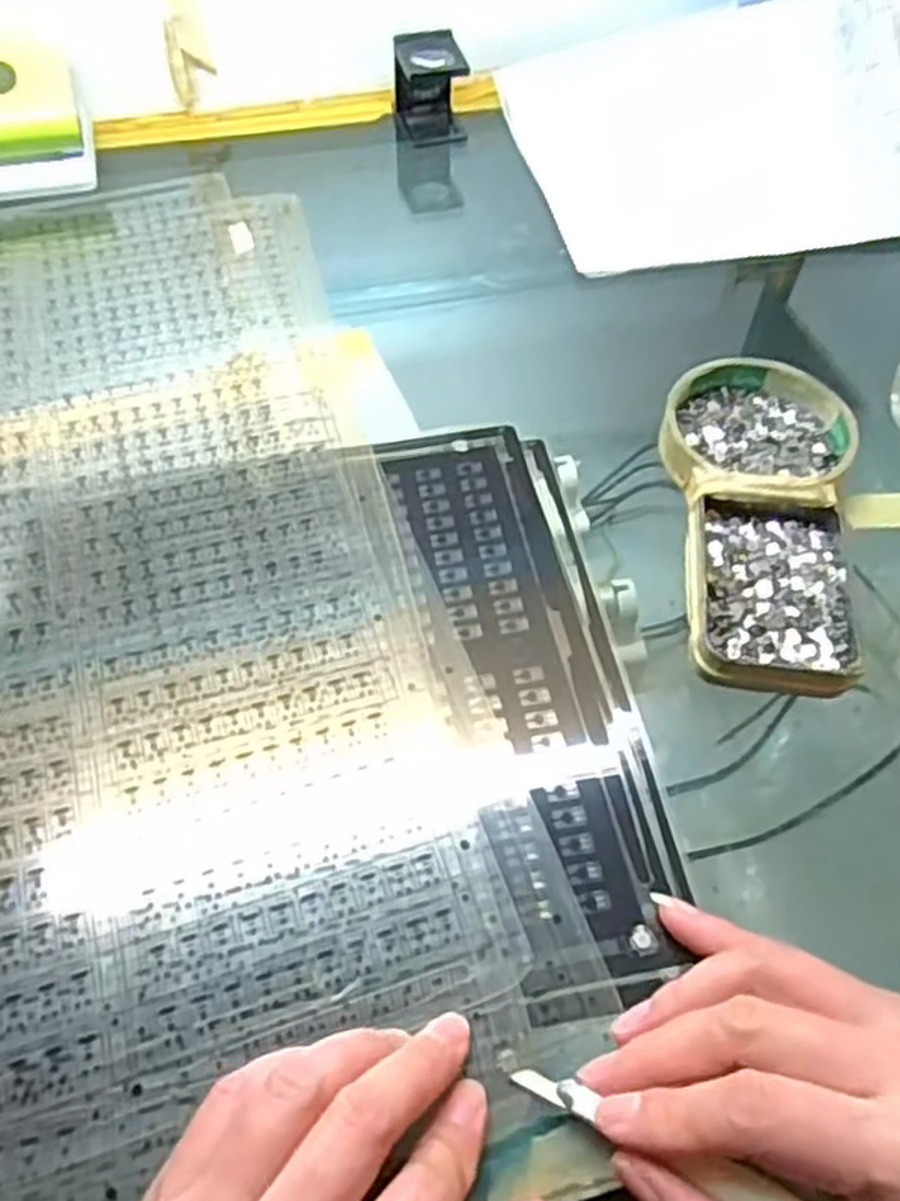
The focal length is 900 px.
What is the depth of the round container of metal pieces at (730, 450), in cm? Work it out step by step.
Opposite edges: (659, 430), (857, 421)
Real size ≈ 9.0 cm
Size in the image = √((857 - 659)² + (430 - 421)²) = 198 px
Distance from the camera = focal length × real size / size in the image = 900 × 9.0 / 198 = 40.9 cm
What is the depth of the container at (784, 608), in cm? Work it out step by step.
Opposite edges: (772, 498), (772, 692)
Real size ≈ 7.7 cm
Size in the image = 692 - 498 = 194 px
Distance from the camera = focal length × real size / size in the image = 900 × 7.7 / 194 = 35.7 cm
